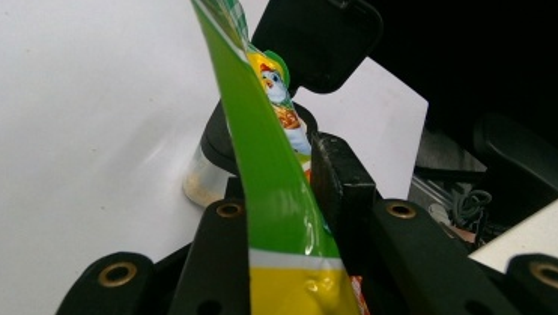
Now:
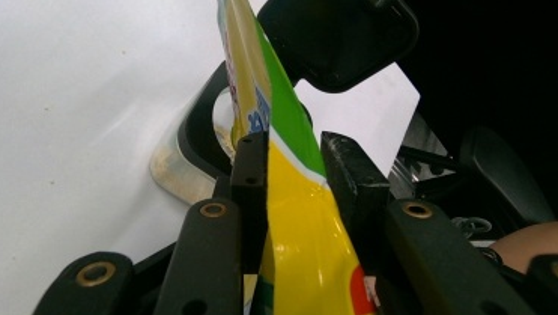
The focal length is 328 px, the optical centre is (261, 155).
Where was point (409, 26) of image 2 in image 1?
[373, 18]
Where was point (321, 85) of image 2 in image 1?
[316, 88]
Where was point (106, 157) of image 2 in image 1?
[145, 183]
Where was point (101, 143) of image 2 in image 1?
[140, 173]
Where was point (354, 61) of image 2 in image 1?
[338, 59]
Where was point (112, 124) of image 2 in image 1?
[147, 156]
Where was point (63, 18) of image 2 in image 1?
[102, 81]
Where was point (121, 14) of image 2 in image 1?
[146, 71]
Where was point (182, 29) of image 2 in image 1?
[197, 76]
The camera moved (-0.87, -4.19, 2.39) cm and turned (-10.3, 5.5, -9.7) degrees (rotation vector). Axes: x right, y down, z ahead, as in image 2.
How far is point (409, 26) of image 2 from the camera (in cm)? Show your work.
Match in image 1: (373, 18)
Lens distortion: small
With the camera's turn undone = (373, 18) rotated by (10.3, -5.5, 9.7) degrees = (375, -31)
Disparity in y = -31 - 26 = -57 px
Pixels from centre = -31 - 155 = -186 px
Depth = (focal length * move down - pixels from centre * move ahead) / disparity = (328 * (-4.19) - (-186) * 2.39) / (-57) = (-1374.32 - (-444.54)) / (-57) = -929.78 / (-57) = 16.3 cm
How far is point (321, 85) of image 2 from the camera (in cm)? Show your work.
Match in image 1: (316, 88)
Lens distortion: small
With the camera's turn undone = (316, 88) rotated by (10.3, -5.5, 9.7) degrees = (302, 33)
Disparity in y = 33 - 85 = -52 px
Pixels from centre = 33 - 155 = -122 px
Depth = (focal length * move down - pixels from centre * move ahead) / disparity = (328 * (-4.19) - (-122) * 2.39) / (-52) = (-1374.32 - (-291.58)) / (-52) = -1082.74 / (-52) = 20.8 cm
